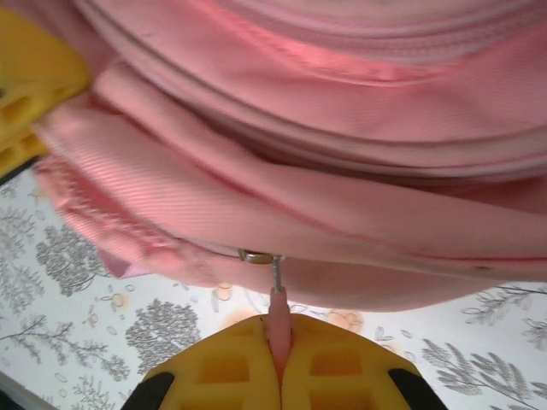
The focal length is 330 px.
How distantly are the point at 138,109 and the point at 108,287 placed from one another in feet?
0.533

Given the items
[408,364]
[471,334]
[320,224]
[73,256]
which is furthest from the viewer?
[73,256]

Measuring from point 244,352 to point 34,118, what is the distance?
0.330 feet

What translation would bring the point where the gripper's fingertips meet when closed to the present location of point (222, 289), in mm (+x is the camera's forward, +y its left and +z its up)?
(106, 33, -15)

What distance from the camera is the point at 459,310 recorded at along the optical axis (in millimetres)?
162

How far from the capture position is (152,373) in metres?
0.063

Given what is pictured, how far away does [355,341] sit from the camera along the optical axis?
0.241ft

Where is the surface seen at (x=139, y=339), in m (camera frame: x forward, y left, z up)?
(0.219, 0.090, -0.089)

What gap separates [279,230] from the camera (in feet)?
0.311

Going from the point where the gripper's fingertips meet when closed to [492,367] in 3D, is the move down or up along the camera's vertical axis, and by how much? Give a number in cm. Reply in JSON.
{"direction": "down", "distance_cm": 4.3}

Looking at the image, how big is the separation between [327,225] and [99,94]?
9.0 centimetres

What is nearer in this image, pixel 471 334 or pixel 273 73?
pixel 273 73

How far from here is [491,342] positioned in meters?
0.158

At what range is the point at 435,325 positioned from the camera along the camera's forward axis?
166mm

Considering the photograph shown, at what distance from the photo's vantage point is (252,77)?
100 mm

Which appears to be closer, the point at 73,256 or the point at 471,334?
the point at 471,334

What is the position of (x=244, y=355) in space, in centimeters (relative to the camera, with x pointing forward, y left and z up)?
(7.0, 0.7, -3.2)

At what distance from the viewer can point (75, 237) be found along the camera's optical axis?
23.2cm

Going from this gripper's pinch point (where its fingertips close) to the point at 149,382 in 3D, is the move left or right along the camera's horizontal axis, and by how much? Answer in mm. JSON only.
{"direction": "left", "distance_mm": 24}

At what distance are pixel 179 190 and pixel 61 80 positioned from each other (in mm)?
55

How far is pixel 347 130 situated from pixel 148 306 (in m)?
0.181

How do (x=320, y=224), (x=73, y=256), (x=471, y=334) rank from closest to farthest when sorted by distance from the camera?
1. (x=320, y=224)
2. (x=471, y=334)
3. (x=73, y=256)

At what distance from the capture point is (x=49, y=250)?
24.0 cm

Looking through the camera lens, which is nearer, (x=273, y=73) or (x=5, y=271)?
(x=273, y=73)

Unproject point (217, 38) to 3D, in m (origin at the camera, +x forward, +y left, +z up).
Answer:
(0.101, 0.018, 0.051)

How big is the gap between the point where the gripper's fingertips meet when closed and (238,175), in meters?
0.046

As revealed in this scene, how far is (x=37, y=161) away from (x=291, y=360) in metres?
0.124
